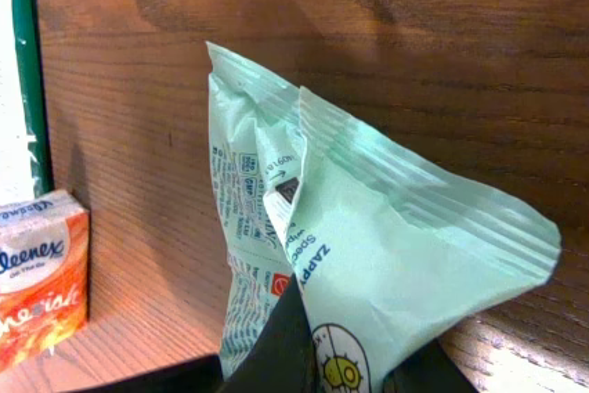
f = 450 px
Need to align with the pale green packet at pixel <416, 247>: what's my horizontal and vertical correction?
Right: 1 cm, then up: 3 cm.
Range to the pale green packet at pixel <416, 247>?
7 cm.
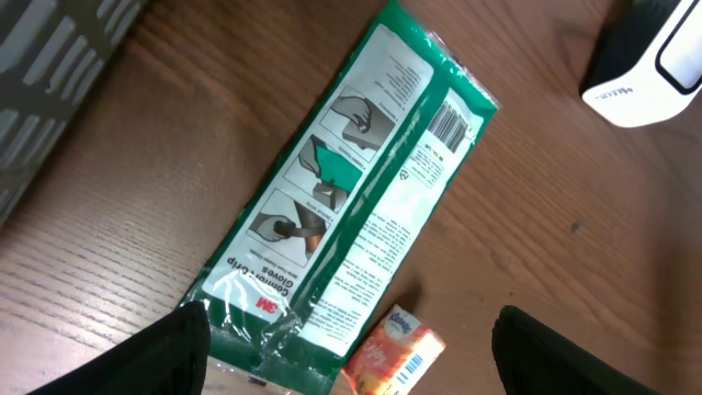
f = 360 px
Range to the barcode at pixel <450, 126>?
31 cm.
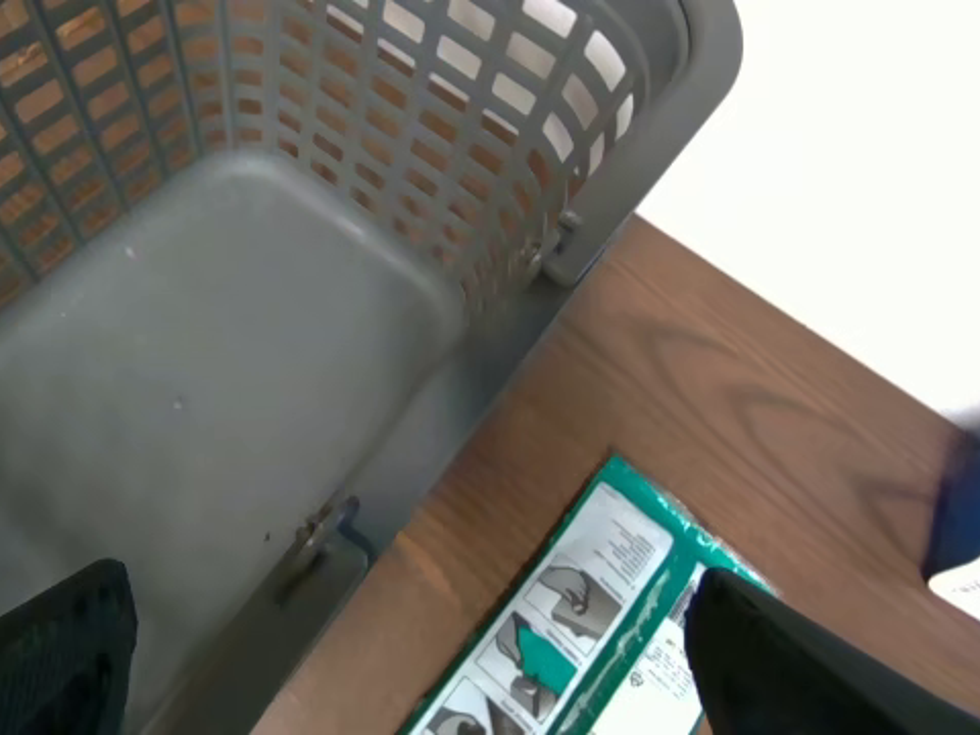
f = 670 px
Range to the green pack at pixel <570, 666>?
39 cm.
